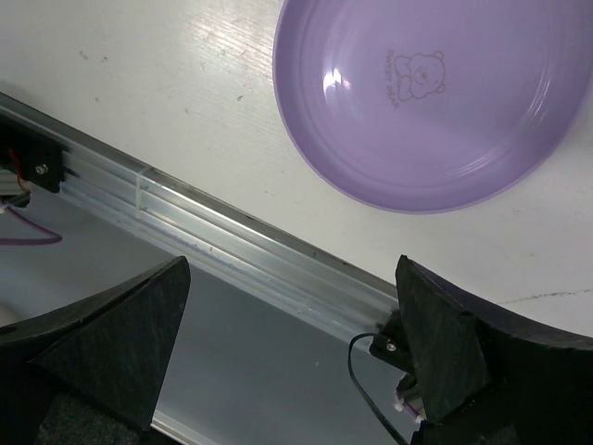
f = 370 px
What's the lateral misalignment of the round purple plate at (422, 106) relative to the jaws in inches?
right 3.6
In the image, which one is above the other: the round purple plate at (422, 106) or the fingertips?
the round purple plate at (422, 106)
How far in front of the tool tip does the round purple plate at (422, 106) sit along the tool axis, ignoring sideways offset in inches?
6.0
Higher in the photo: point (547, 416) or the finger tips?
the finger tips
